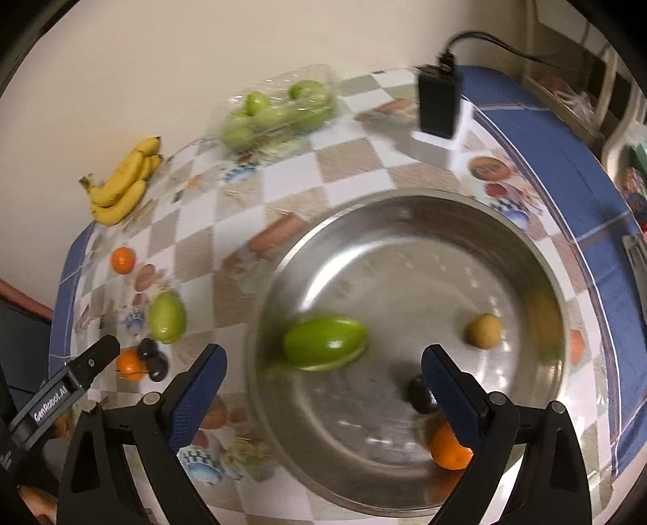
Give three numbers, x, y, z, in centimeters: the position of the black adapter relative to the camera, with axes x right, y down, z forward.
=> (9.6, -16.1, 14.0)
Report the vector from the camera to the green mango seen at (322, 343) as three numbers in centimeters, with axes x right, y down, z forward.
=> (0.0, 4.2, 15.5)
